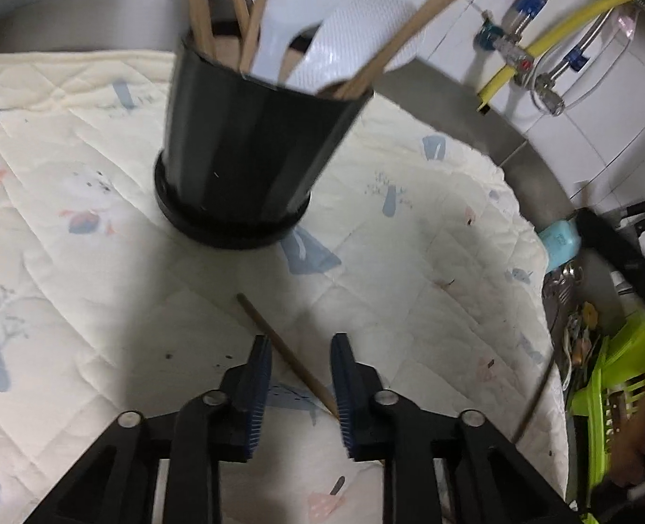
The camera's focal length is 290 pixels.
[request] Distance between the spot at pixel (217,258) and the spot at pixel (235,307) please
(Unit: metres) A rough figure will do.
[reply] 0.03 metres
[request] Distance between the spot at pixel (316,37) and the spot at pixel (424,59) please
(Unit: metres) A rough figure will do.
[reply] 0.21 metres
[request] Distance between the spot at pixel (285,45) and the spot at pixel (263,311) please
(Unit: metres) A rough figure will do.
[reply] 0.16 metres
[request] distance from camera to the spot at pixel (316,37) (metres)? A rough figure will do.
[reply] 0.14 metres
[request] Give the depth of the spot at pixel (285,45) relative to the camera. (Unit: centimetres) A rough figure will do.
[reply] 14 centimetres
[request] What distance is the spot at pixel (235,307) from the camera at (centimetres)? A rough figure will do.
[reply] 16 centimetres
